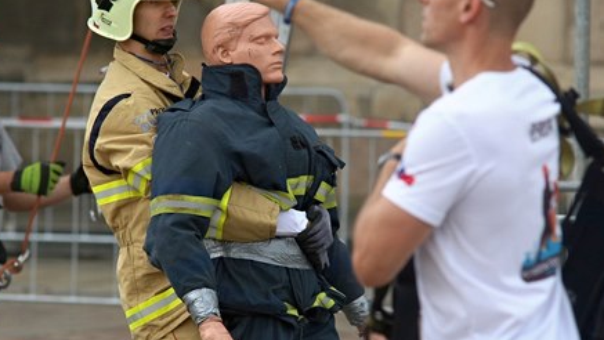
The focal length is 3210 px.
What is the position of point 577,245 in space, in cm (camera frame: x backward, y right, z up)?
(-699, 60, -16)

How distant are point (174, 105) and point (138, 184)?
0.89 ft

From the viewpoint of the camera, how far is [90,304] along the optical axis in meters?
20.8

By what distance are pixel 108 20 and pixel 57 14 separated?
805 inches

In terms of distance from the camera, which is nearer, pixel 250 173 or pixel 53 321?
pixel 250 173

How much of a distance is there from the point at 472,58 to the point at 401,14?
2144cm

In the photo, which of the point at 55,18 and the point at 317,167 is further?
the point at 55,18

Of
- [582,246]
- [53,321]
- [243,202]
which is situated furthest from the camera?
[53,321]

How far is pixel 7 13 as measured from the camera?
99.2 feet

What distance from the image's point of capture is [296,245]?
9.13m

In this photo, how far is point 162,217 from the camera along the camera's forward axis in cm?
860

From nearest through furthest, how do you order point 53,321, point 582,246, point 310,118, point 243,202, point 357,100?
point 582,246
point 243,202
point 53,321
point 310,118
point 357,100

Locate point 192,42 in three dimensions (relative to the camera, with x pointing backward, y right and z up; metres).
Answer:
(-29.42, -1.00, 1.17)

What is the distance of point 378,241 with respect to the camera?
251 inches

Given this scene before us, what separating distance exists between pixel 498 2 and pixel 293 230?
267 cm

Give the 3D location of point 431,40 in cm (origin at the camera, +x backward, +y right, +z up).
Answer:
(-651, 26, 26)

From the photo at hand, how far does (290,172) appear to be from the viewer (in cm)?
908

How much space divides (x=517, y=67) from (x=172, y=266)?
6.83 ft

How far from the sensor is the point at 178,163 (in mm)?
8650

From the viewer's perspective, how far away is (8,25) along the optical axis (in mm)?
30229

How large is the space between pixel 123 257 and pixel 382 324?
2.43 metres

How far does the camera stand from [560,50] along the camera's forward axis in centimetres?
2716
